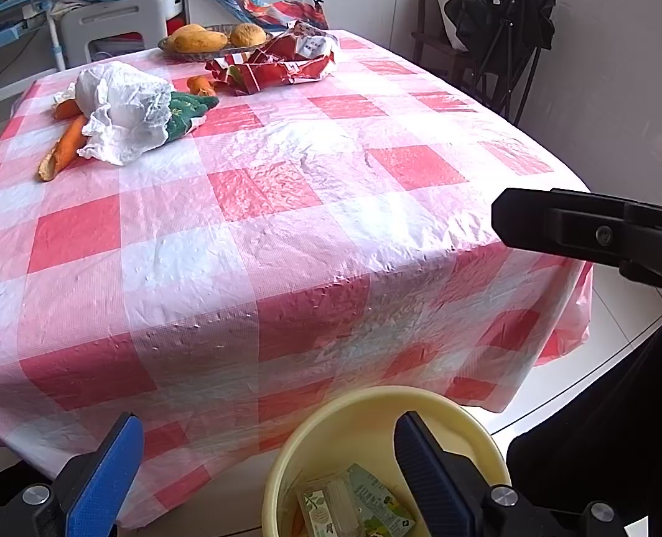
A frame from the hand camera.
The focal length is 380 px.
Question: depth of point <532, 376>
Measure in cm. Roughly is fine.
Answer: 69 centimetres

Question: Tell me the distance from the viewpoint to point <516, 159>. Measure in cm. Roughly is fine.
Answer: 30 centimetres

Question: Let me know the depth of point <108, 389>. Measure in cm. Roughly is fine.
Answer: 16 centimetres

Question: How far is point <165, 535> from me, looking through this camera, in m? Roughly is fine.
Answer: 0.40 metres

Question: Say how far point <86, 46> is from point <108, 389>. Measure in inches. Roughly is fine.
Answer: 51 inches

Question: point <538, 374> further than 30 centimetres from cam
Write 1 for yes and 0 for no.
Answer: 1

